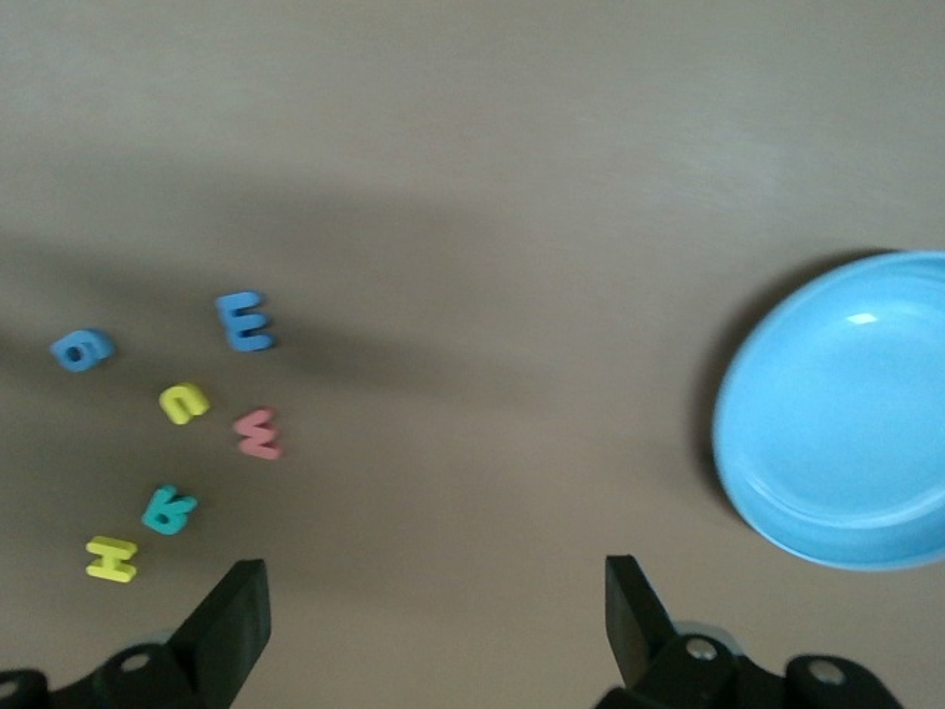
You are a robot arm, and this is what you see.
the sky blue plate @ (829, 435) horizontal side vs hand: Right.
the sky blue plate offset from the fingertips along pointing direction: 19 cm.
